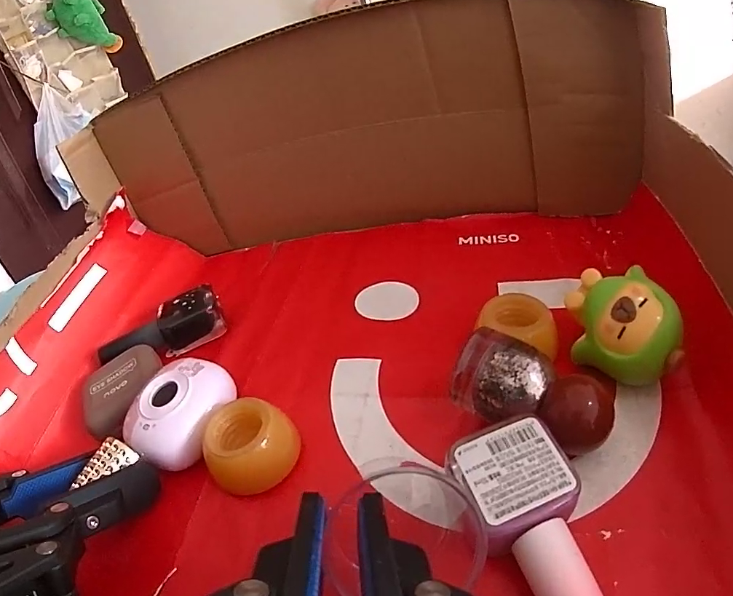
1. depth from camera for the green toy located at 628,326
A. 0.274 m
B. 0.139 m
C. 0.195 m
B. 0.139 m
2. depth of point 378,461
A. 0.040 m
B. 0.150 m
C. 0.078 m
D. 0.290 m
B. 0.150 m
3. Find out if the glitter jar located at 497,380 is farther than 0.3 m from the camera
A. No
B. Yes
A. No
